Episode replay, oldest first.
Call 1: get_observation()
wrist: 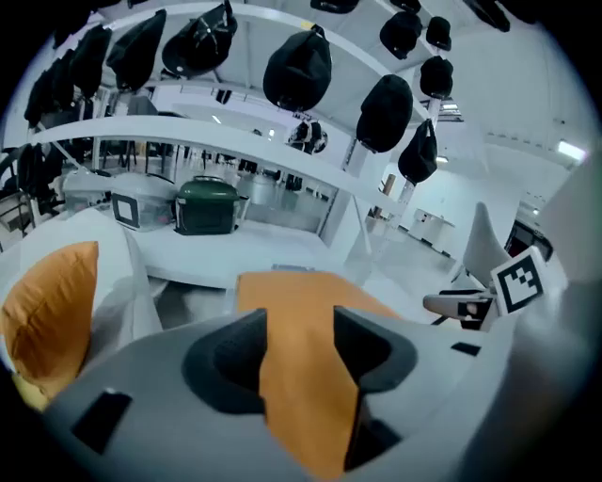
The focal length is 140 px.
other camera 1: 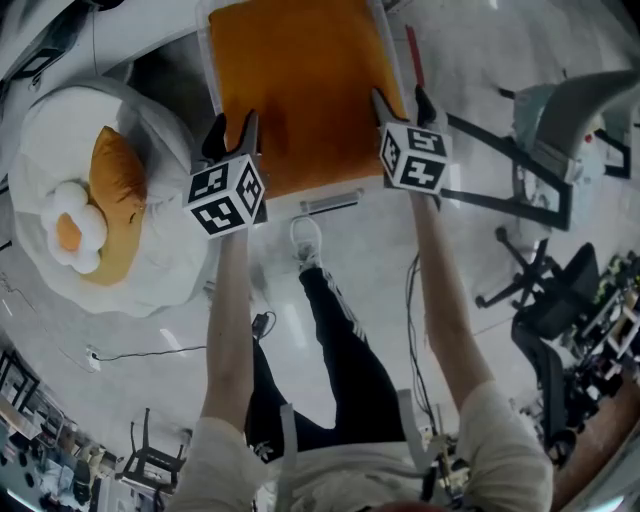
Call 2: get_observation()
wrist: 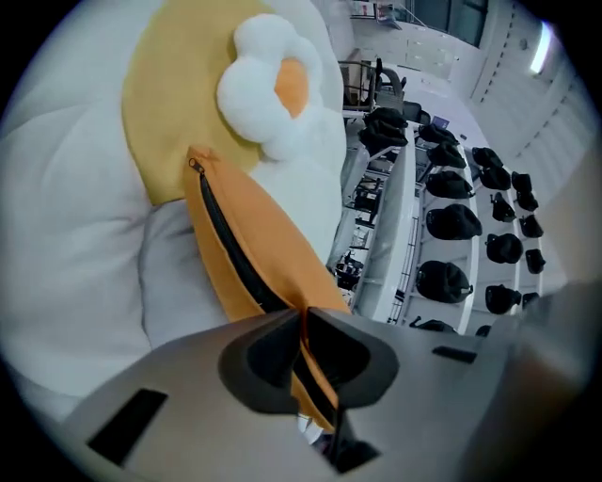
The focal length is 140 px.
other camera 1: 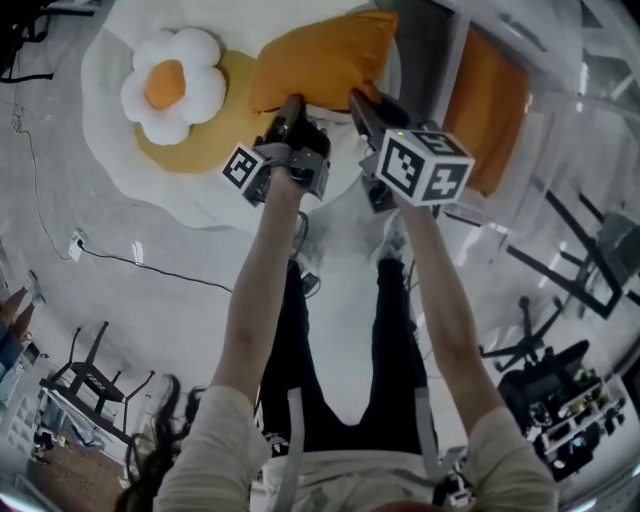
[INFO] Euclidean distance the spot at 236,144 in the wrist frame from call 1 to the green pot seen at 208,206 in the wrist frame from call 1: 39.2 centimetres
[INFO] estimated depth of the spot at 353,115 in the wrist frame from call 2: 71.1 centimetres
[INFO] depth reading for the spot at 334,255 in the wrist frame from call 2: 77.0 centimetres
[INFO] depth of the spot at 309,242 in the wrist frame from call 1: 95.2 centimetres
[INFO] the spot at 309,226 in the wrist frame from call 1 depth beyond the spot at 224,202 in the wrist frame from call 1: 51.3 centimetres
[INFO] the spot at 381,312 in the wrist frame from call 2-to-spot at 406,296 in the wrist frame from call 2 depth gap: 44.4 centimetres
